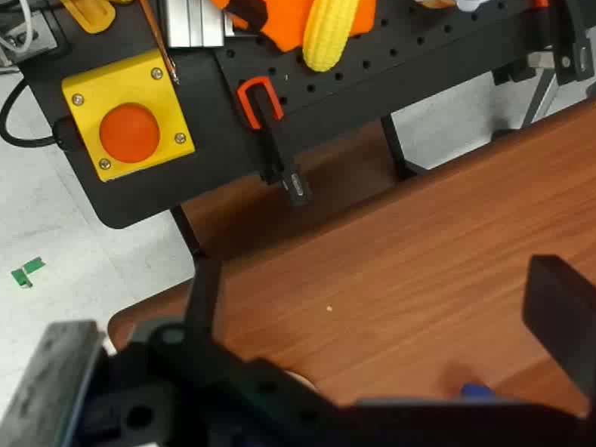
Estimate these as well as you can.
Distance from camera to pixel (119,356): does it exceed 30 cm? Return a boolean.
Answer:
False
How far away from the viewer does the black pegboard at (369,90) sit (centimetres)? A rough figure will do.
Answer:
Roughly 48 cm.
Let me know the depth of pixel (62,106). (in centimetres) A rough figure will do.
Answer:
Roughly 43 cm.
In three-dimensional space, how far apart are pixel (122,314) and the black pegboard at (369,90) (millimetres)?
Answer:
Roughly 296 mm.
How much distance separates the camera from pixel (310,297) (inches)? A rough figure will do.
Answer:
Roughly 20 in.
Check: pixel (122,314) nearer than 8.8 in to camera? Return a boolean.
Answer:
False
